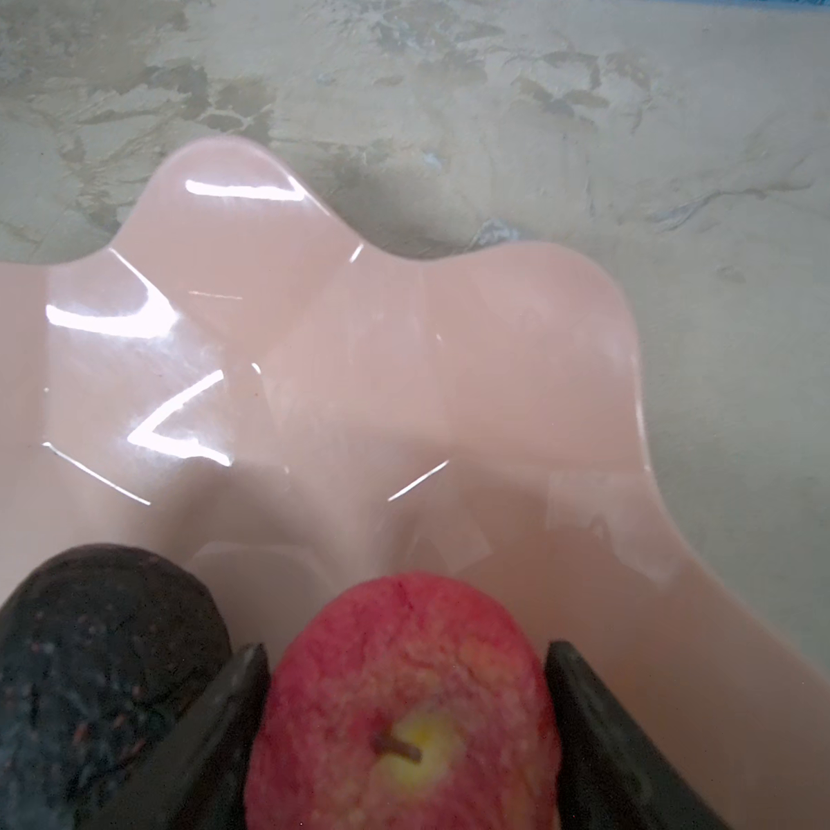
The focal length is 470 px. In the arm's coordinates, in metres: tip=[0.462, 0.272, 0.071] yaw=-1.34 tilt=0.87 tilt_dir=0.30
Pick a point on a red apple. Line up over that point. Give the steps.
Red apple: at (404, 711)
Where the gripper would land: (401, 676)
Gap right in the picture ≈ 0.002 m
Gap up in the picture ≈ -0.003 m
Picture right, in the arm's axes = (cos(yaw), sin(yaw)) = (cos(-1.34), sin(-1.34)) = (0.229, -0.973)
Picture up, in the arm's axes = (-sin(yaw), cos(yaw)) = (0.973, 0.229)
Move = gap right · picture right + gap up · picture up = 0.002 · (0.229, -0.973) + (-0.003) · (0.973, 0.229) = (-0.002, -0.003) m
Target = tip + move = (0.462, 0.272) + (-0.002, -0.003) = (0.460, 0.269) m
Length of the move = √((-0.002)² + (-0.003)²) = 0.004 m
Already lined up (within 0.02 m)? 0.004 < 0.02, so yes
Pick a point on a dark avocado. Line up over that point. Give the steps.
Dark avocado: at (81, 683)
Where the gripper would land: (401, 676)
Gap right in the picture ≈ -0.060 m
Gap up in the picture ≈ 0.000 m
Picture right, in the arm's axes = (cos(yaw), sin(yaw)) = (cos(-1.34), sin(-1.34)) = (0.229, -0.973)
Picture up, in the arm's axes = (-sin(yaw), cos(yaw)) = (0.973, 0.229)
Move = gap right · picture right + gap up · picture up = -0.060 · (0.229, -0.973) + 0.000 · (0.973, 0.229) = (-0.014, 0.058) m
Target = tip + move = (0.462, 0.272) + (-0.014, 0.058) = (0.448, 0.330) m
Length of the move = √((-0.014)² + 0.058²) = 0.060 m
Already lined up (within 0.02 m)? 0.060 ≥ 0.02, so no
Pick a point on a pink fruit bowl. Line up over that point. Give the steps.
Pink fruit bowl: at (254, 324)
Where the gripper would land: (401, 676)
Gap right in the picture ≈ -0.044 m
Gap up in the picture ≈ 0.085 m
Picture right, in the arm's axes = (cos(yaw), sin(yaw)) = (cos(-1.34), sin(-1.34)) = (0.229, -0.973)
Picture up, in the arm's axes = (-sin(yaw), cos(yaw)) = (0.973, 0.229)
Move = gap right · picture right + gap up · picture up = -0.044 · (0.229, -0.973) + 0.085 · (0.973, 0.229) = (0.073, 0.062) m
Target = tip + move = (0.462, 0.272) + (0.073, 0.062) = (0.535, 0.334) m
Length of the move = √(0.073² + 0.062²) = 0.096 m
Already lined up (within 0.02 m)? 0.096 ≥ 0.02, so no
